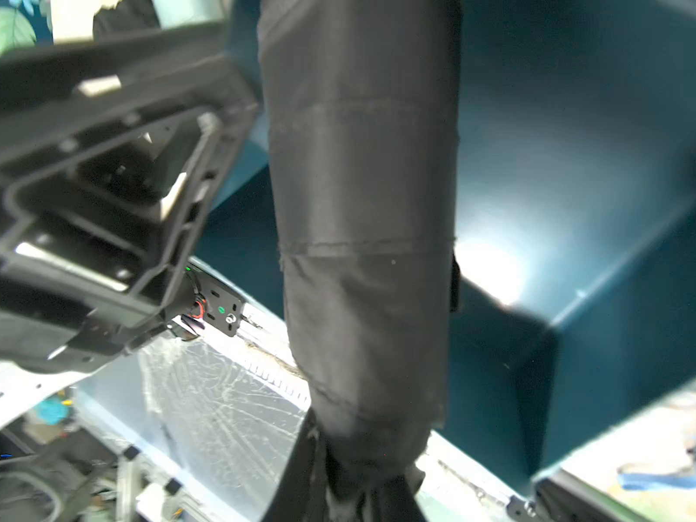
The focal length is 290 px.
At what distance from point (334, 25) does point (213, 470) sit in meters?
0.70

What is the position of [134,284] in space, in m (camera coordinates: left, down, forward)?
(0.067, 0.007, 0.088)

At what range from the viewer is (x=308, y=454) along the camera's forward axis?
71 millimetres

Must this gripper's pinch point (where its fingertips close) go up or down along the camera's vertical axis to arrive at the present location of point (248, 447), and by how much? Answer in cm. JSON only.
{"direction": "down", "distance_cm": 25.4}

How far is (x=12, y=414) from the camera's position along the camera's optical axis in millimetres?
244

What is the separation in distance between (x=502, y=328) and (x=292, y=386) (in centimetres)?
29.7

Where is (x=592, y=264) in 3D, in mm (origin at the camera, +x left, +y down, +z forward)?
(-167, 2, 211)

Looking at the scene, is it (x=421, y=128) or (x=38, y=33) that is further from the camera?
(x=38, y=33)

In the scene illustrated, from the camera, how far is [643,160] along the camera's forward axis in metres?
0.18

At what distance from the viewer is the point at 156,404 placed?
0.56 m

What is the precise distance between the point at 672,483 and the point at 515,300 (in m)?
0.26

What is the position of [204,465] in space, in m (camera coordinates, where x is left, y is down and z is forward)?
(0.285, 0.376, 0.566)

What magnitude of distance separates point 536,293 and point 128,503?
0.94 m

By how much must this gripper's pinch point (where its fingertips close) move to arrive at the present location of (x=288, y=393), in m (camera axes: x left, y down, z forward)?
(0.085, 0.134, 0.338)

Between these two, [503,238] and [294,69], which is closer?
[294,69]

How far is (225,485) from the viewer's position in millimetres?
563

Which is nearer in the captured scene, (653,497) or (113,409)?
(653,497)

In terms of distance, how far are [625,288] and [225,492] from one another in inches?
27.23

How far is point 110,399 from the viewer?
1.996 feet

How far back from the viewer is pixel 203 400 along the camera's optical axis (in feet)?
1.66

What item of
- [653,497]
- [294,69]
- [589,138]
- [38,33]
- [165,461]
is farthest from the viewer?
[165,461]

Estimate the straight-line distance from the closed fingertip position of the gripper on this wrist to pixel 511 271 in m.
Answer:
0.19

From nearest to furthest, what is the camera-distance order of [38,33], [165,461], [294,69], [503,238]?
[294,69] → [503,238] → [38,33] → [165,461]

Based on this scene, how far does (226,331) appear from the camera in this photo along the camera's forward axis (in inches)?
16.91

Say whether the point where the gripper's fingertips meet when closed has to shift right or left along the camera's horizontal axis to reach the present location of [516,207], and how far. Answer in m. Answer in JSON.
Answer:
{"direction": "right", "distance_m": 0.120}

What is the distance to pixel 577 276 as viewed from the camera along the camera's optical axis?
218 millimetres
